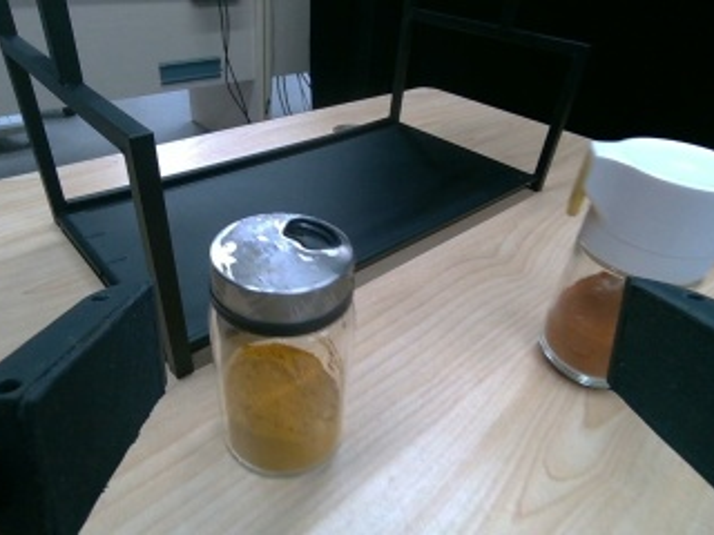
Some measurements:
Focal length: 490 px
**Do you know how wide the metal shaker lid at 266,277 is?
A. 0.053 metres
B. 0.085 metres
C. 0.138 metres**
A

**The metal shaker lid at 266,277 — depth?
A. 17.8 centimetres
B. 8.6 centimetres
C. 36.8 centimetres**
A

